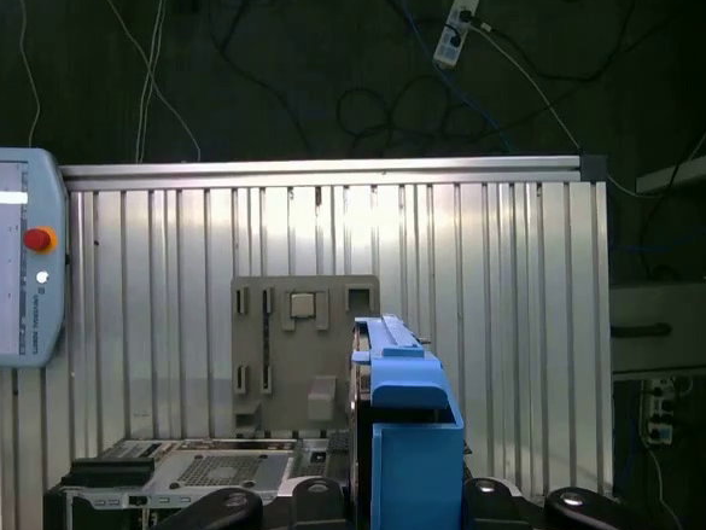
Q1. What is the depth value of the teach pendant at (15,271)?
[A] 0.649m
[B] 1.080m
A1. A

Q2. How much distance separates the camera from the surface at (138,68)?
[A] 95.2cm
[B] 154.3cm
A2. B

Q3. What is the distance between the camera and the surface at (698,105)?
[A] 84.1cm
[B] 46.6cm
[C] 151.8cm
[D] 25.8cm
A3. C

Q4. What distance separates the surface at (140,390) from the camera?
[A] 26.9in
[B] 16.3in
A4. A

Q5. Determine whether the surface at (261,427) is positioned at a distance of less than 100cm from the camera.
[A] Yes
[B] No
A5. A

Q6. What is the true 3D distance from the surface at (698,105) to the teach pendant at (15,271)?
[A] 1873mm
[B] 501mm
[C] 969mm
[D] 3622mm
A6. A

